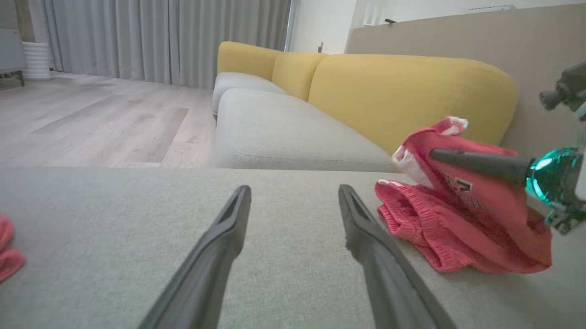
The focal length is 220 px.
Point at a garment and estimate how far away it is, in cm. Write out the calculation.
Location: (463, 215)
Opposite edges: (424, 129), (485, 271)
Size in pixels = sqrt((485 - 424)^2 + (271 - 129)^2) = 155 px
Actual size: about 16.9 cm
Depth = focal length * actual size / size in pixels = 220 * 16.9 / 155 = 24.0 cm
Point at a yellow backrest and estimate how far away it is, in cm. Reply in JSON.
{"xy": [389, 94], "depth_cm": 84.7}
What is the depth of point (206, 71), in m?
3.19
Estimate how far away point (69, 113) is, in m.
1.48
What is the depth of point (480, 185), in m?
0.20
